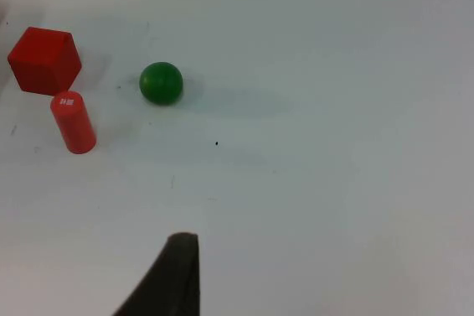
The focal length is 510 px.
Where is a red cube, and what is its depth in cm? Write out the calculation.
Location: (43, 59)
Opposite edges: (7, 56), (80, 66)
Size in the image = √((80 − 7)² + (66 − 56)²) = 74 px
True size ≈ 7.6 cm
Distance from the camera = focal length × true size / size in the image = 510 × 7.6 / 74 = 52.4 cm
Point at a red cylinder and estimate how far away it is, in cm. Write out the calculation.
Location: (67, 106)
Opposite edges: (59, 128), (88, 116)
Size in the image = √((88 − 59)² + (128 − 116)²) = 31 px
True size ≈ 2.7 cm
Distance from the camera = focal length × true size / size in the image = 510 × 2.7 / 31 = 44.4 cm
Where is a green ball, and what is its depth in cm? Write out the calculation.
Location: (160, 80)
Opposite edges: (139, 83), (182, 83)
Size in the image = 182 − 139 = 43 px
True size ≈ 4.3 cm
Distance from the camera = focal length × true size / size in the image = 510 × 4.3 / 43 = 51.0 cm
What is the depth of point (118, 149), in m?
0.494
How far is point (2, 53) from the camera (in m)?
0.587
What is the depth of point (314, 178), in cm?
46.7
